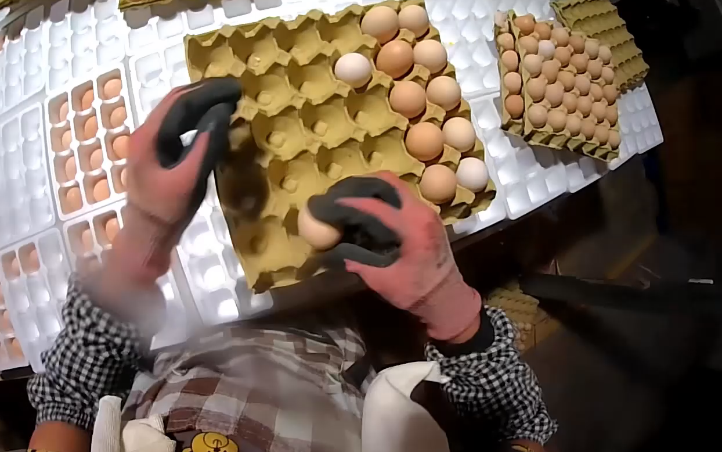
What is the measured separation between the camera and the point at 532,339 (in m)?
1.532

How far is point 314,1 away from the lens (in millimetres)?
551

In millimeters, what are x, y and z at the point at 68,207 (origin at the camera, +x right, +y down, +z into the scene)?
(-486, -19, 445)

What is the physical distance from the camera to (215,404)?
0.710ft

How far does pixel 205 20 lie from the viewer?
50.0 cm

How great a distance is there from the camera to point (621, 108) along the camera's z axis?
764 millimetres

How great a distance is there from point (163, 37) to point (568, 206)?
1.752 meters

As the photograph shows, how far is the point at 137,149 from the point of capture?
0.211 m

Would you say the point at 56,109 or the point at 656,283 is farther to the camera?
the point at 656,283

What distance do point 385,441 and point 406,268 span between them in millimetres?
131

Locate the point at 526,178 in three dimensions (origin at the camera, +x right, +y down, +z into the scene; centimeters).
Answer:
(33.2, -8.7, 65.2)

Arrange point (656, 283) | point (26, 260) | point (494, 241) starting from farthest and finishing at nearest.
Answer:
point (656, 283) → point (494, 241) → point (26, 260)

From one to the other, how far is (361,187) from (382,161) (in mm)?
113

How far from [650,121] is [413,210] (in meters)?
1.037

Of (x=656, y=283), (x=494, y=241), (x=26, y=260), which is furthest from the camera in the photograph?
(x=656, y=283)

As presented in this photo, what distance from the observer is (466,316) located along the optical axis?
0.287 meters

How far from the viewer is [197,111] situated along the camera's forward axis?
22.4cm

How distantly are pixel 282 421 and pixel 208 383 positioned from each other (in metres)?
0.071

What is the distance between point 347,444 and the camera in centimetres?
21.7

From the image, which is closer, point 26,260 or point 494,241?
point 26,260

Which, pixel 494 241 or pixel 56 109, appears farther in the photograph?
pixel 494 241

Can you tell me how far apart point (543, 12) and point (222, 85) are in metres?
0.862

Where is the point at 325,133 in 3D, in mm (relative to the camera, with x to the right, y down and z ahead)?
(-39, -102, 381)
